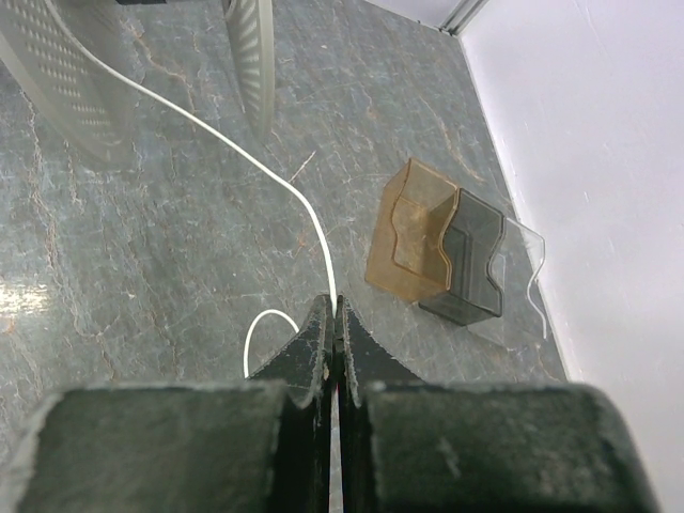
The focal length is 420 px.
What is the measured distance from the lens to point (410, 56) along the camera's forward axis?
73.2 centimetres

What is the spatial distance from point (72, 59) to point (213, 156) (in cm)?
34.5

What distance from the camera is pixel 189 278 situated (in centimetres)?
40.0

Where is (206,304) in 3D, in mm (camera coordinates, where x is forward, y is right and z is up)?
(400, -128, -45)

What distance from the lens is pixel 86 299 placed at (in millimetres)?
352

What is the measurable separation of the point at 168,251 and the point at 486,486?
16.19 inches

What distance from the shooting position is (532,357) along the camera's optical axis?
0.592 m

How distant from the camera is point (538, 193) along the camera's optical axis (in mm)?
706

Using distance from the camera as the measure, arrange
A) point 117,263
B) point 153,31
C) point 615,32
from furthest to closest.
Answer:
point 615,32 > point 153,31 > point 117,263

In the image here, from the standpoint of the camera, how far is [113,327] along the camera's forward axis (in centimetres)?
35.4

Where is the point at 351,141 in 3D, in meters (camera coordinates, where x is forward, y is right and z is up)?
(0.578, 0.015, 0.160)

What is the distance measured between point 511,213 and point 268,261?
0.449 m

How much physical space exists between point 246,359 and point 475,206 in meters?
0.362

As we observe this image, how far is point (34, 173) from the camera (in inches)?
14.52

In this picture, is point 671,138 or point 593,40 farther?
point 593,40

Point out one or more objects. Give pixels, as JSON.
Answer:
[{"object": "cable", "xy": [314, 218]}, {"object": "box", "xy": [444, 251]}]

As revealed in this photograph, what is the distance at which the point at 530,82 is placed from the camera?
72.9 cm

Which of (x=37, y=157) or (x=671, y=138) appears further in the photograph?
(x=671, y=138)
